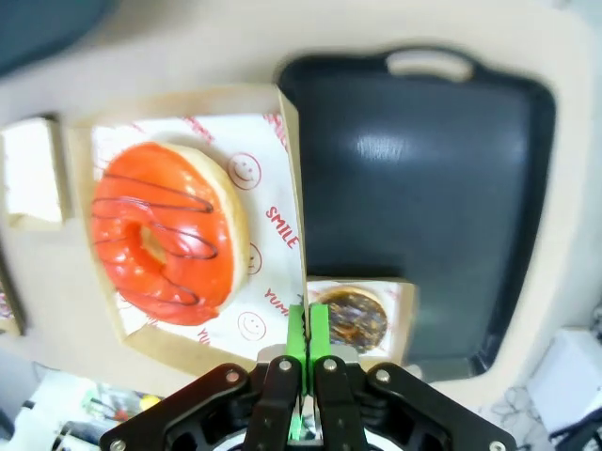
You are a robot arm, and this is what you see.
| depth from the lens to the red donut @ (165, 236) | 14.0 centimetres |
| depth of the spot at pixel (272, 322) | 17.6 centimetres |
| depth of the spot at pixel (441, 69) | 28.2 centimetres |
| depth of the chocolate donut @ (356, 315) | 35.9 centimetres |
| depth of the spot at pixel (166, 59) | 30.0 centimetres |
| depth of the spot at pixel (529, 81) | 26.1 centimetres |
